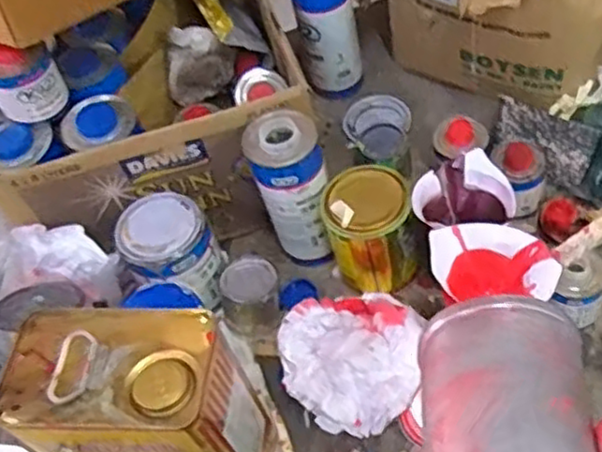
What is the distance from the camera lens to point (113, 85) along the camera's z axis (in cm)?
89.3

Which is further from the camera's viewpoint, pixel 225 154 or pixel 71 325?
pixel 225 154

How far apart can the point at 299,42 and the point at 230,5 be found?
11.6 cm

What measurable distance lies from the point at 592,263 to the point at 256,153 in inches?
15.34

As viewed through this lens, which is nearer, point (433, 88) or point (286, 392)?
point (286, 392)

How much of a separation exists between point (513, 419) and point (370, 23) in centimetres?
95.0

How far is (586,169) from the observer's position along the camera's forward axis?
86.9 centimetres

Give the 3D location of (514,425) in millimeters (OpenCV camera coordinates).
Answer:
(81, 75, 249)

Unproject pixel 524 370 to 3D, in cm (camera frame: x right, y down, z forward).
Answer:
(9.1, 5.9, 26.8)

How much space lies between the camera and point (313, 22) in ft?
3.257

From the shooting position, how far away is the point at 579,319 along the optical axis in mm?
747

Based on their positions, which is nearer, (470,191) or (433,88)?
(470,191)

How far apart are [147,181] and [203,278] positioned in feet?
0.429

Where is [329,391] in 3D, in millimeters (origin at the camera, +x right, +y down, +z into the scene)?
(32, 185, 765)

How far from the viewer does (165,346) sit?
0.572 meters

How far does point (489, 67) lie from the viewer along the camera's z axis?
38.66 inches

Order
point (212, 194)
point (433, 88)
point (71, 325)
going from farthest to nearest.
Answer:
1. point (433, 88)
2. point (212, 194)
3. point (71, 325)

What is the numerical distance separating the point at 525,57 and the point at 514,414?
775 millimetres

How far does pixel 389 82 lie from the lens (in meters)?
1.122

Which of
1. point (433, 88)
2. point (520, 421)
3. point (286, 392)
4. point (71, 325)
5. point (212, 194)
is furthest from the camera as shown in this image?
point (433, 88)

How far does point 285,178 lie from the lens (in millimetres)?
776

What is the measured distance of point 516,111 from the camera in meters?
0.926

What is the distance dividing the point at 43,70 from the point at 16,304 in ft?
0.835
